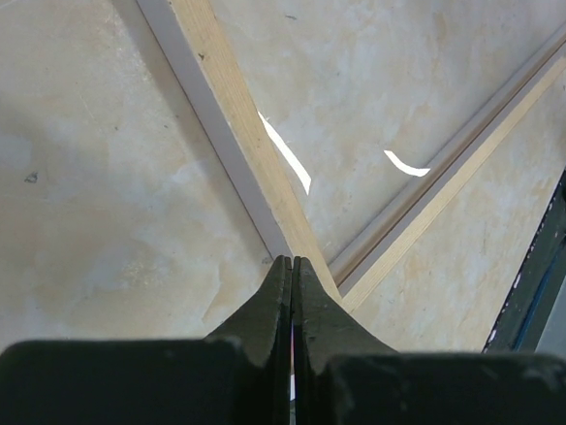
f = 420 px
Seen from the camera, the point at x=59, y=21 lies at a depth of 13.8 centimetres.
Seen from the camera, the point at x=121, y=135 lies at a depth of 15.6 centimetres.
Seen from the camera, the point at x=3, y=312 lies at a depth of 14.2 centimetres.
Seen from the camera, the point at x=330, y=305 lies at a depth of 9.8 centimetres.
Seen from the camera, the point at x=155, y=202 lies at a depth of 16.9 centimetres.
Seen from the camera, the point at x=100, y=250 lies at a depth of 15.9 centimetres.
